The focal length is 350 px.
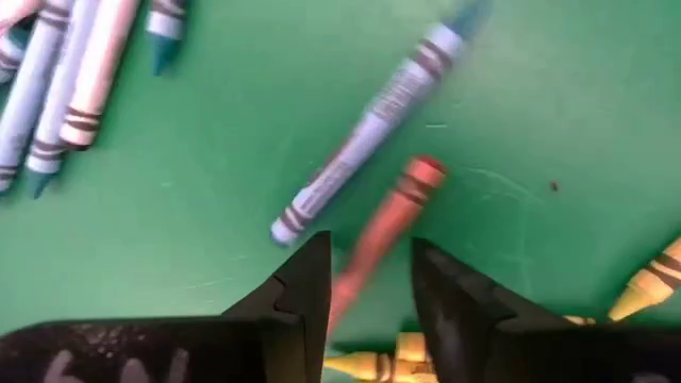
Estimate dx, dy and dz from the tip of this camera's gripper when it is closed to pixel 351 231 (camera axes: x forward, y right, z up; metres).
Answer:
(0.001, -0.008, 0.006)

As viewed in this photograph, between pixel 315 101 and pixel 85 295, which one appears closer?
pixel 315 101

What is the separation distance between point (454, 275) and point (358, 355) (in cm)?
5.5

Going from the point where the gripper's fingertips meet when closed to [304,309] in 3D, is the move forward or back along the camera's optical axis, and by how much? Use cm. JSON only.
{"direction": "back", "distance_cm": 4.5}

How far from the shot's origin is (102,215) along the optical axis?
0.416ft

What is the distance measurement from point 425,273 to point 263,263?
0.055 m

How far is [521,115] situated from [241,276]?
0.103 metres

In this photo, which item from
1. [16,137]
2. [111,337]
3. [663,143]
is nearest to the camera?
[111,337]

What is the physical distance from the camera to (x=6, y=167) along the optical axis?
0.117 m

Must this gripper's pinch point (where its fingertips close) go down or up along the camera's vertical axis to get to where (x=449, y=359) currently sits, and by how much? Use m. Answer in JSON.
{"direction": "down", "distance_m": 0.020}

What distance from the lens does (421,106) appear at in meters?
0.099

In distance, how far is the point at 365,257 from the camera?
4.22 inches

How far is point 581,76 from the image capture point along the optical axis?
0.092 m

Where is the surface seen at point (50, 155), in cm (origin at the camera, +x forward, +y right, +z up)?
(11.3, -9.7, 1.2)

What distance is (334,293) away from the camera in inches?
4.40

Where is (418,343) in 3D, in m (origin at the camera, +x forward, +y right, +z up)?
(0.109, 0.024, -0.048)

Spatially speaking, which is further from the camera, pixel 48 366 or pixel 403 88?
pixel 403 88

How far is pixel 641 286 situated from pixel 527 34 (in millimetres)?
77

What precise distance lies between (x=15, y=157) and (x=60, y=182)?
0.049 ft

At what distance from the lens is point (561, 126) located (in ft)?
0.312

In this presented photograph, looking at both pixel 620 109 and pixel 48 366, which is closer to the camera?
pixel 48 366

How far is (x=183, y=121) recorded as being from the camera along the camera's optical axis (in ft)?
0.372

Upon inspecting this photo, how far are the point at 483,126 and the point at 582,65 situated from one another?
0.095 ft

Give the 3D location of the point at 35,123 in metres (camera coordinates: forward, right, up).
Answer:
(0.114, -0.103, 0.023)

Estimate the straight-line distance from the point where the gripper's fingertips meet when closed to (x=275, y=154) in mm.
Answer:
44

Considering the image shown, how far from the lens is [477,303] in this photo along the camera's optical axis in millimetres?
66

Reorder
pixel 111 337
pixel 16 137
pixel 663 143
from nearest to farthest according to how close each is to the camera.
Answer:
1. pixel 111 337
2. pixel 663 143
3. pixel 16 137
